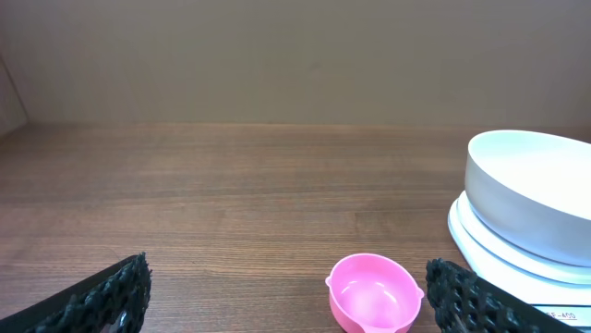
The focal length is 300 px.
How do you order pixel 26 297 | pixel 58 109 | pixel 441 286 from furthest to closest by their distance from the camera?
pixel 58 109 → pixel 26 297 → pixel 441 286

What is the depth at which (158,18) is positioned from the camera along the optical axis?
0.517 metres

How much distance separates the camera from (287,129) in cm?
59.3

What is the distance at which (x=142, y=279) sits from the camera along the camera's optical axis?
9.0 centimetres

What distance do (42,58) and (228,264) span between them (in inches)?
21.85

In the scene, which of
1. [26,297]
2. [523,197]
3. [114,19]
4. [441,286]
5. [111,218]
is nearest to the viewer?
[441,286]

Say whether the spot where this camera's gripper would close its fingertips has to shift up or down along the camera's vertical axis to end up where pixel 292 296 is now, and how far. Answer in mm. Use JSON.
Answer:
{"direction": "down", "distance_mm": 86}

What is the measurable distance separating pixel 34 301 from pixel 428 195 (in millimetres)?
451

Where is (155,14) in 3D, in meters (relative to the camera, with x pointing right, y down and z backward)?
(-0.243, -0.264, -0.513)

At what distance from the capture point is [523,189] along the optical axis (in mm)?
349

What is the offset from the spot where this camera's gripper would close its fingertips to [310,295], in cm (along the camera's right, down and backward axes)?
(1.5, 8.6, -18.4)

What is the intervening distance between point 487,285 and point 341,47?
20.83 inches

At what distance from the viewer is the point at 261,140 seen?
0.551 m

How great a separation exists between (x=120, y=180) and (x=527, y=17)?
72.1 cm

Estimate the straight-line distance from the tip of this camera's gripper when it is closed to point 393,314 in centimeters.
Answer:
19.7

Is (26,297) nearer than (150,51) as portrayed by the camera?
Yes

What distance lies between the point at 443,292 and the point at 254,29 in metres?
0.531

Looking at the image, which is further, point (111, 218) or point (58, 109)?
point (58, 109)

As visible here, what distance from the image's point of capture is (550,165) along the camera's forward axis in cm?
34.3

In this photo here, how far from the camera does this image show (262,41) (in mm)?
537

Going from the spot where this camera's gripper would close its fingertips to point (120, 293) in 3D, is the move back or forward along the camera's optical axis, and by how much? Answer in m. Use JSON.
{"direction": "back", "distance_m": 0.017}

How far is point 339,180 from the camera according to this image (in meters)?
0.442

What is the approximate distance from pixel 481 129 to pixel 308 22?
410 millimetres

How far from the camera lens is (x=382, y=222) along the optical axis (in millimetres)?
366

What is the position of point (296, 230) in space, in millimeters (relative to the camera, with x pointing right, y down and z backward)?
(1, 74, -353)

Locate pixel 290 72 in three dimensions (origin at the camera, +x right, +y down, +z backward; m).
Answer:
(-0.011, -0.179, -0.566)

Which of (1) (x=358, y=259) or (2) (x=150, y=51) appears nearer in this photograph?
(1) (x=358, y=259)
